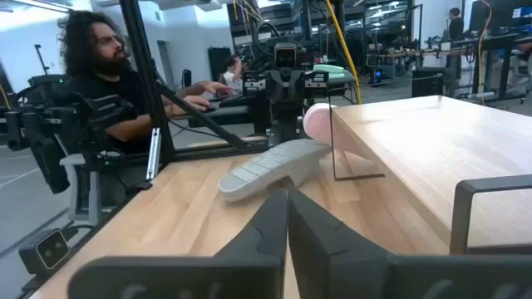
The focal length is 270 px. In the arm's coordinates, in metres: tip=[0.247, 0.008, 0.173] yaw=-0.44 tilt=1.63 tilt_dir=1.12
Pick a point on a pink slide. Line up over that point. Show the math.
Pink slide: at (317, 120)
Going straight down, the gripper lands: below the image
Offset right in the image ≈ 0.084 m
Offset up in the image ≈ 0.427 m
Image right, in the arm's axes = (cos(yaw), sin(yaw)) = (cos(-0.44), sin(-0.44)) = (0.905, -0.426)
Image up, in the arm's axes = (-sin(yaw), cos(yaw)) = (0.426, 0.905)
Move = offset right × image right + offset up × image up = 0.084 × (0.905, -0.426) + 0.427 × (0.426, 0.905) = (0.258, 0.351) m
New position = tip + move = (0.247, 0.008) + (0.258, 0.351) = (0.505, 0.359) m
Length of the move = √(0.258² + 0.351²) = 0.436 m
Lined up already (within 0.02 m)? 0.436 ≥ 0.02, so no
